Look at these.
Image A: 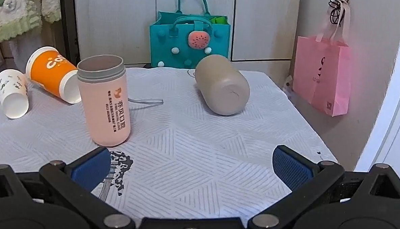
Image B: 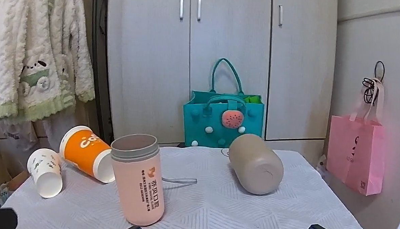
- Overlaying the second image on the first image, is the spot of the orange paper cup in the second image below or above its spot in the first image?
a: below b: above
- a: below
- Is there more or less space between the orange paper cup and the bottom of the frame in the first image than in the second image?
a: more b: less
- a: more
